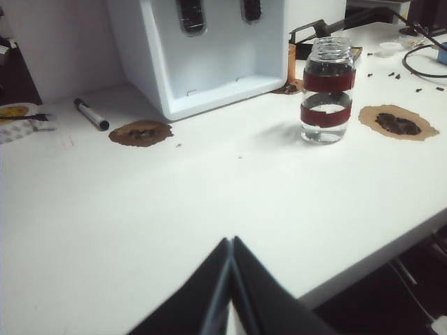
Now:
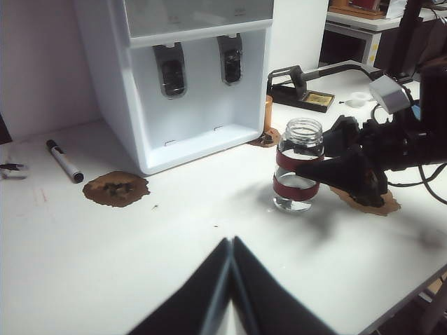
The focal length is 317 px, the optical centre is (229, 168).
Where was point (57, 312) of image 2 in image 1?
[84, 230]
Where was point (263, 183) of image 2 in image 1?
[289, 124]
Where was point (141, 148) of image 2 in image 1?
[164, 91]
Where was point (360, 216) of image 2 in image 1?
[395, 144]
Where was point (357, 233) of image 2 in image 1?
[392, 157]
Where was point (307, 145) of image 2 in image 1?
[335, 60]
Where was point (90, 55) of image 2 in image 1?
[112, 12]
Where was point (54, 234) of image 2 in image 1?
[81, 170]
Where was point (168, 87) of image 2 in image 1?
[187, 23]
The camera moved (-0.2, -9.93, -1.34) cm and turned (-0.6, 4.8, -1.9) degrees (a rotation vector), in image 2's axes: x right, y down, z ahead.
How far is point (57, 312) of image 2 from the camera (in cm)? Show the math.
In image 1: (84, 230)
Lens distortion: small
Corrected for the turn = (84, 230) rotated by (0.6, -4.8, 1.9) degrees = (49, 224)
Parallax in y = 224 − 312 = -88 px
Pixels from centre = 224 − 168 = 56 px
Depth = (focal length × move down − pixels from centre × move ahead) / parallax = (317 × (-9.93) − 56 × (-1.34)) / (-88) = (-3147.81 − (-75.04)) / (-88) = -3072.77 / (-88) = 34.9 cm
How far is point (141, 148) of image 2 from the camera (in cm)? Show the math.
In image 1: (164, 91)
Lens distortion: small
Corrected for the turn = (164, 91) rotated by (0.6, -4.8, 1.9) degrees = (138, 83)
Parallax in y = 83 − 148 = -65 px
Pixels from centre = 83 − 168 = -85 px
Depth = (focal length × move down − pixels from centre × move ahead) / parallax = (317 × (-9.93) − (-85) × (-1.34)) / (-65) = (-3147.81 − 113.9) / (-65) = -3261.71 / (-65) = 50.2 cm
